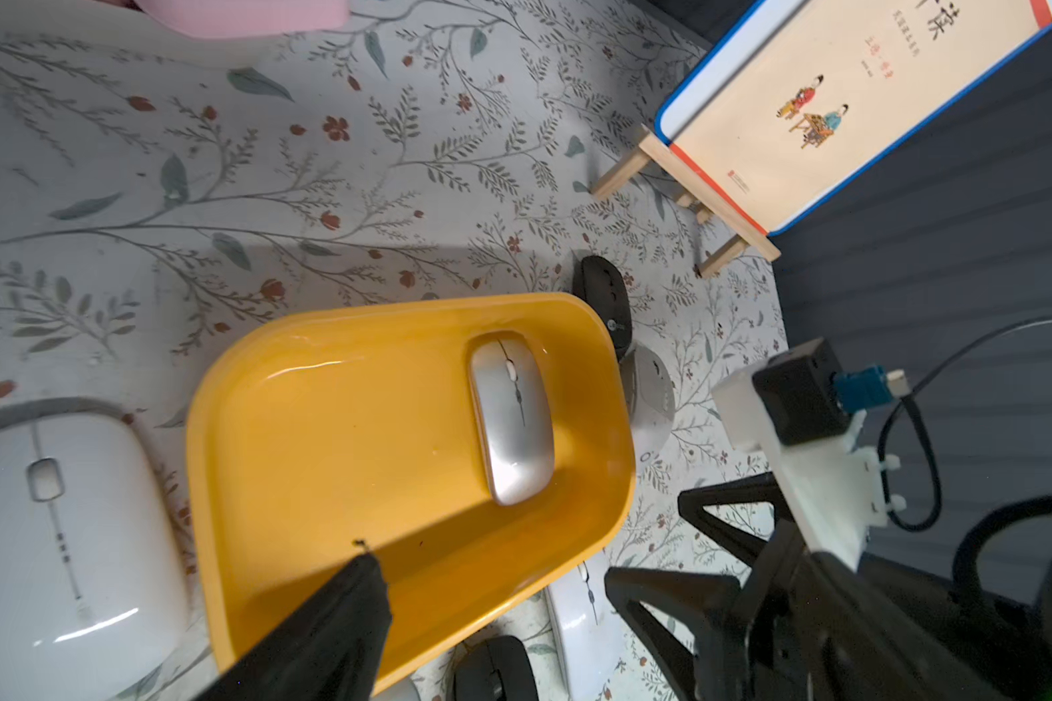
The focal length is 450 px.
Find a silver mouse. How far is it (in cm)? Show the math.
Position in the image: (510, 398)
Endpoints: (478, 423), (549, 411)
Size in pixels = √((549 − 478)² + (423 − 411)²) = 72 px
Actual size ≈ 5.2 cm
Distance = focal length × actual size ÷ size in pixels = 450 × 5.2 ÷ 72 = 32.5 cm
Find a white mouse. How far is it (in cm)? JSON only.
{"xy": [66, 576], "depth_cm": 16.7}
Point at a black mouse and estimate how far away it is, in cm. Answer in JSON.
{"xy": [496, 692], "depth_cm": 27.5}
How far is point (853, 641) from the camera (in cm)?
7.5
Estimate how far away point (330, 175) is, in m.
0.284
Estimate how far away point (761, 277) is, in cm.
65.4
